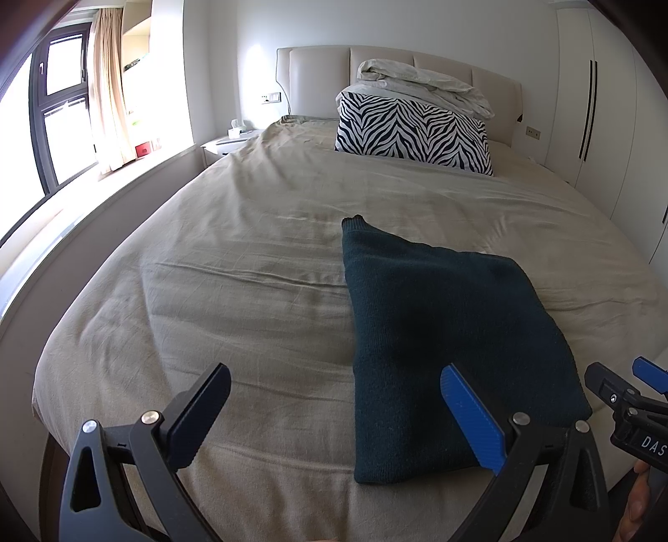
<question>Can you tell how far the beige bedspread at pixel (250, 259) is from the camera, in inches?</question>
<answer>13 inches</answer>
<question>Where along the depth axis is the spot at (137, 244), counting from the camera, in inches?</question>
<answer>15 inches</answer>
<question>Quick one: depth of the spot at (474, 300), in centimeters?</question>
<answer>24 centimeters</answer>
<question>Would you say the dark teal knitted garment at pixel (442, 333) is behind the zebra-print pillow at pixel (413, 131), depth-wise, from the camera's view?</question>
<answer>nope</answer>
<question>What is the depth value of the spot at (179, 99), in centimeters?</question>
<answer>128 centimeters</answer>
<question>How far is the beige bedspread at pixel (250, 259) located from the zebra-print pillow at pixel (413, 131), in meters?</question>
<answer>0.76 meters</answer>
